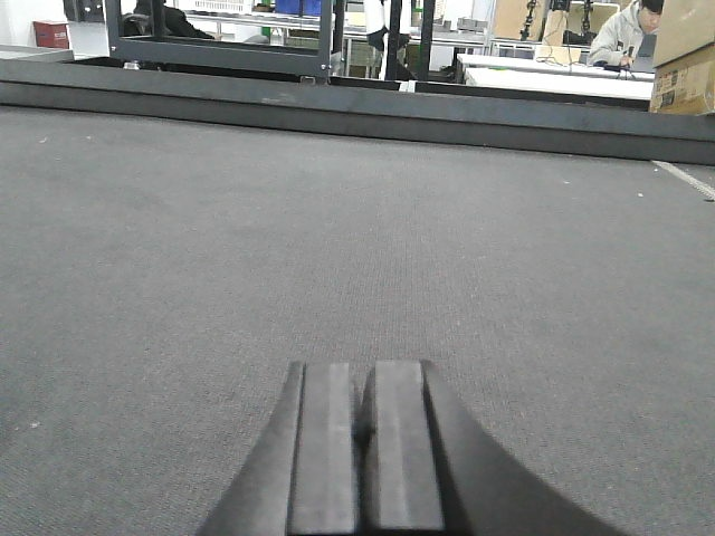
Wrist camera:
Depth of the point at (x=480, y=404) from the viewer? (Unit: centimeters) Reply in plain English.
Seen from the camera, the point at (x=480, y=404) lies at a depth of 35 centimeters.
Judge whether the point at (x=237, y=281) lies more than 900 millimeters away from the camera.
No
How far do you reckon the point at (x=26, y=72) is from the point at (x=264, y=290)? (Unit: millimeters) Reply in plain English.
Measured in 3D, the distance from the point at (x=26, y=72) to the point at (x=264, y=290) is 891 millimeters.
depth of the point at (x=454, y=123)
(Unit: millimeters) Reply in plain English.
The range from the camera to the point at (x=454, y=123) is 1002 millimeters.
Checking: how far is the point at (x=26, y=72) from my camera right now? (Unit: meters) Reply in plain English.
The point at (x=26, y=72) appears at a camera distance of 1.05 meters.
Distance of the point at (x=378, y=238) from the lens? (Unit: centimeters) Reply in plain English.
From the lens, the point at (x=378, y=238) is about 57 centimeters away.
